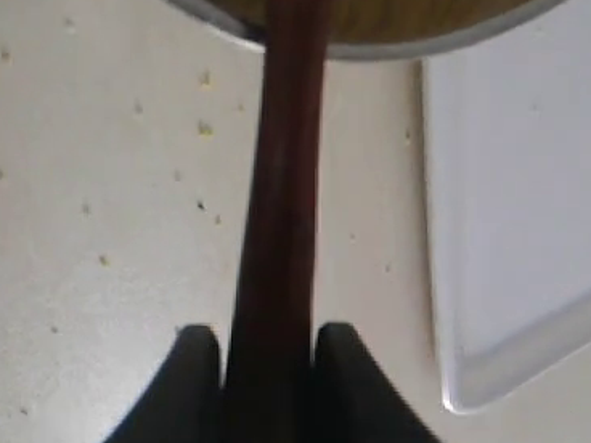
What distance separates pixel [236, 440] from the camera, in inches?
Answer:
4.2 inches
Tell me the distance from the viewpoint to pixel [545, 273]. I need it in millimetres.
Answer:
339 millimetres
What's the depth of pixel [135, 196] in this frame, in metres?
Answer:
0.203 metres
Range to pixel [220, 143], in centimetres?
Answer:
20.5 centimetres
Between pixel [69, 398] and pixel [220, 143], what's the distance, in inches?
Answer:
3.7 inches
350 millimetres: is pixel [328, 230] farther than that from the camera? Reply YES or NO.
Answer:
NO
